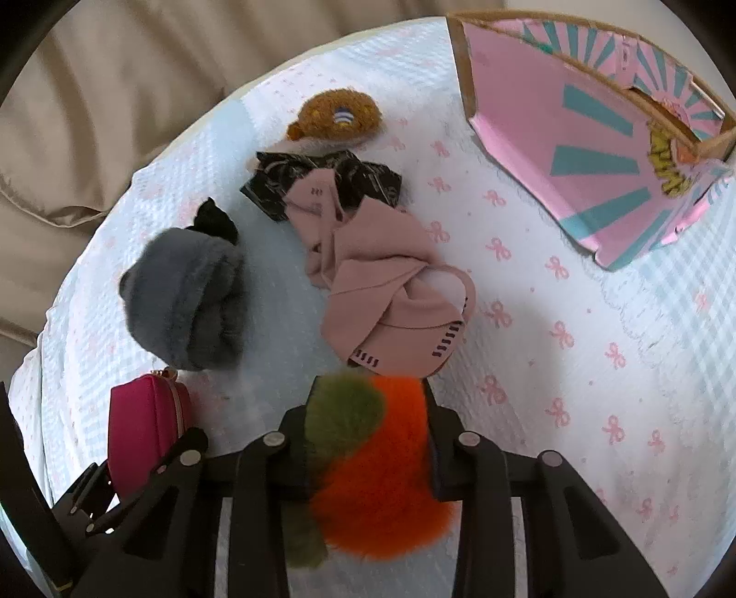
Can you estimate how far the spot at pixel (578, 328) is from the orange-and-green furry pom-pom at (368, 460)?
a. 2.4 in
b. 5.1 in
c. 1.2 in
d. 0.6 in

b

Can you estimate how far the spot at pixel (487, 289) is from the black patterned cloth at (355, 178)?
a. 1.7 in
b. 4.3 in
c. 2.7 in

b

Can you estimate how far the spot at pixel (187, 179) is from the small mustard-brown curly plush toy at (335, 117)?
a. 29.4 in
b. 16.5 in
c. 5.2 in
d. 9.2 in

d

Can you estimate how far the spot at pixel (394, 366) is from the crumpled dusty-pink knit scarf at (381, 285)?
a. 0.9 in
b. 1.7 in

b

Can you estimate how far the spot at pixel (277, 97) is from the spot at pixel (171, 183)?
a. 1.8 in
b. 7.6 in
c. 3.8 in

b

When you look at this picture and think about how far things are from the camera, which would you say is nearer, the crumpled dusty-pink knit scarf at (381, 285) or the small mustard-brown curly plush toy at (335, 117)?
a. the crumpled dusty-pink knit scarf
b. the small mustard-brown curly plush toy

a

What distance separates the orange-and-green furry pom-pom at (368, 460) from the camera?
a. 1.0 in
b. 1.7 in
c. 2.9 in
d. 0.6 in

c

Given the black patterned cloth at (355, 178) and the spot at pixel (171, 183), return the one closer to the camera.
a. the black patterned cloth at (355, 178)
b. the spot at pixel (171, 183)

a

